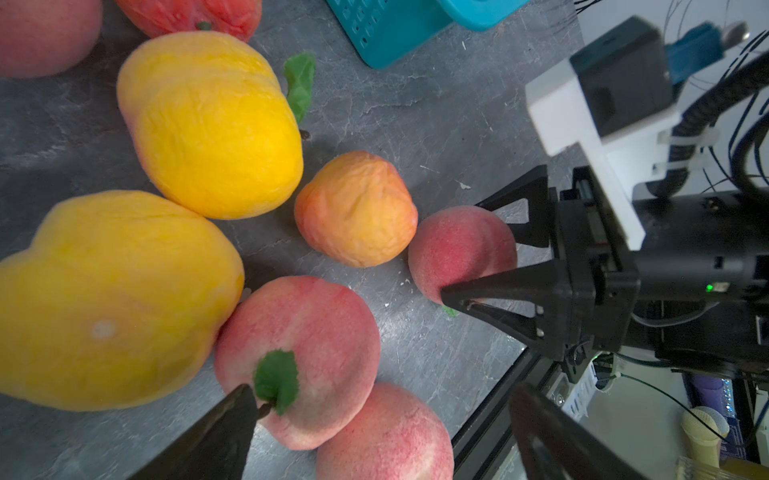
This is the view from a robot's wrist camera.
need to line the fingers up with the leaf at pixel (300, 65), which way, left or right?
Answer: left
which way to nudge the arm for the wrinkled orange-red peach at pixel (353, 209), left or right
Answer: left
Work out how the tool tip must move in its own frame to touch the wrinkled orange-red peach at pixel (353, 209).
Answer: 0.015 m left; 0.039 m up; 0.073 m forward
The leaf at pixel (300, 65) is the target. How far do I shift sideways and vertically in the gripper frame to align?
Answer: 0.042 m left; 0.102 m up
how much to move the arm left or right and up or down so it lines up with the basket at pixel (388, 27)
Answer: 0.005 m right; 0.127 m up
